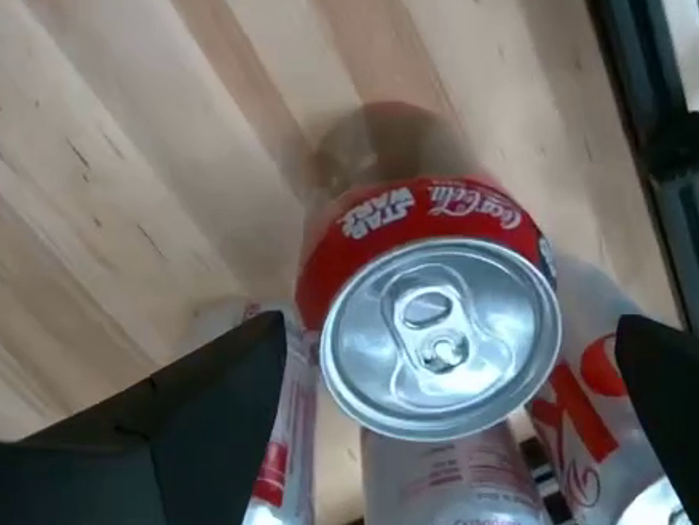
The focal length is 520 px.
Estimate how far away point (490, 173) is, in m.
0.227
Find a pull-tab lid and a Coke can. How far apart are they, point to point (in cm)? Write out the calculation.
Pull-tab lid: at (442, 326), depth ≈ 12.7 cm
Coke can: at (425, 289), depth ≈ 12.3 cm
Offset across the image ≈ 1.0 cm
Depth offset = 12.7 - 12.3 = 0.4 cm
Straight-line distance = √(offset across the image² + depth offset²) = √(1.0² + 0.4²) = 1.1 cm
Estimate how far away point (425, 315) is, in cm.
12.6
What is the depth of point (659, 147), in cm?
21.3
